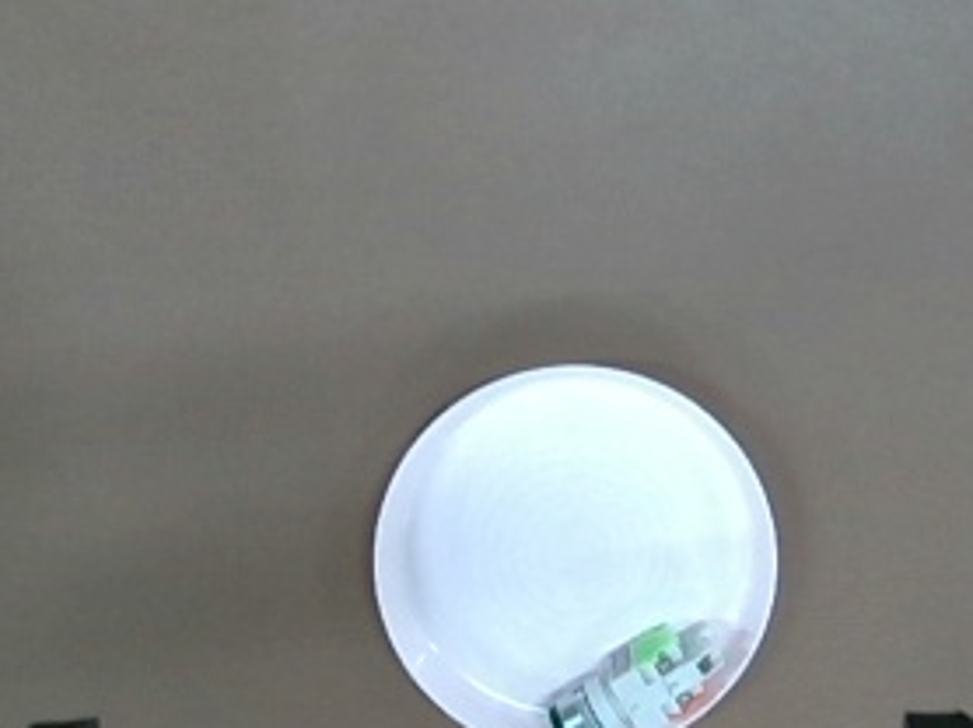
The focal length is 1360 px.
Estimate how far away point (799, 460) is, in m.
0.633
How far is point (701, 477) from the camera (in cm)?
62.9
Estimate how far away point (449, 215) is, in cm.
62.2
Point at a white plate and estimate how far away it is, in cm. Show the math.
Location: (572, 509)
Opposite edges: (385, 625), (756, 480)
Size in pixels = sqrt((756 - 385)**2 + (625 - 480)**2) = 398 px
Physical size ~ 18.3 cm
Distance = focal length * physical size / size in pixels = 1360 * 18.3 / 398 = 62.5 cm
